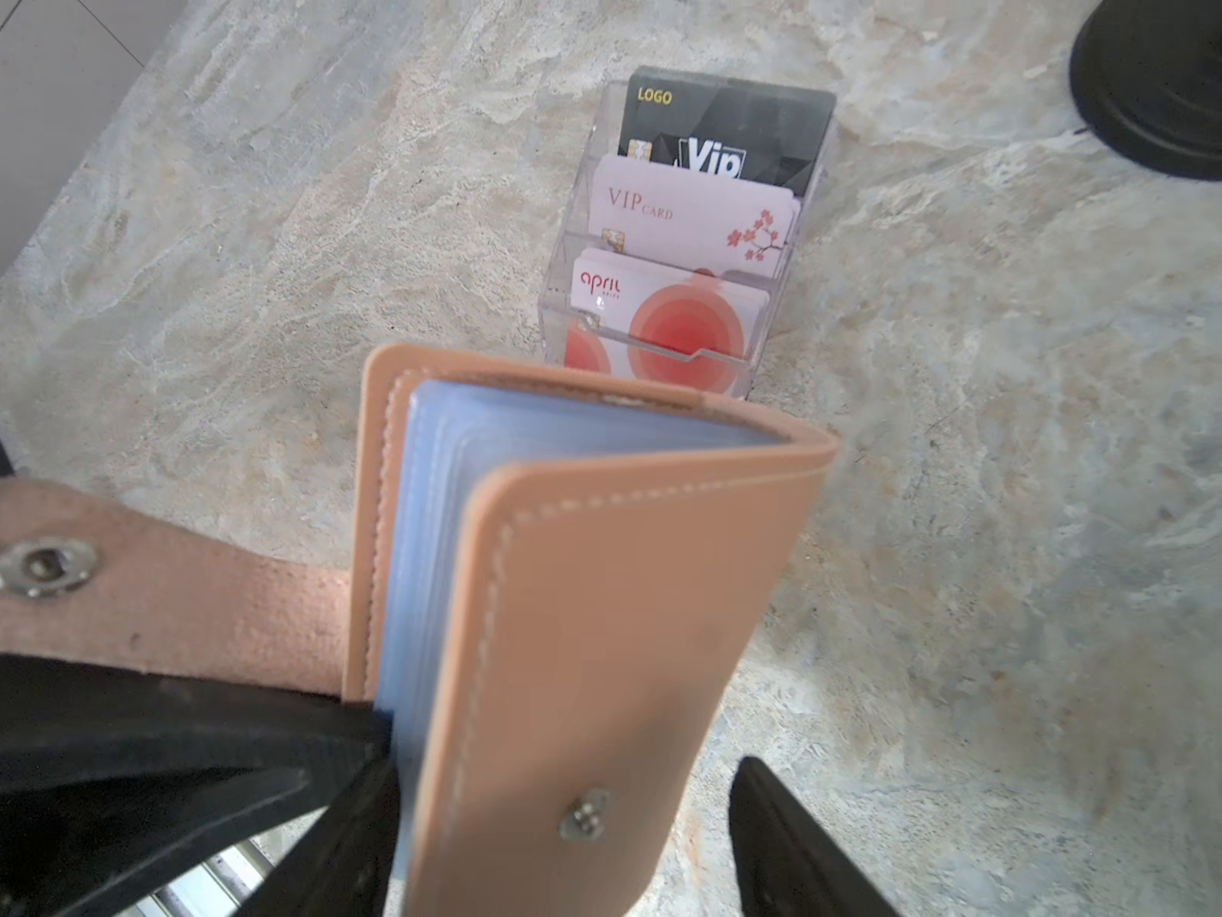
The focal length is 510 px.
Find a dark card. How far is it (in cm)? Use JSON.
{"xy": [722, 125], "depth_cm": 22.5}
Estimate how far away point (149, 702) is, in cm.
7.6
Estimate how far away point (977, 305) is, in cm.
25.1
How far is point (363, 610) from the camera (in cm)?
8.8
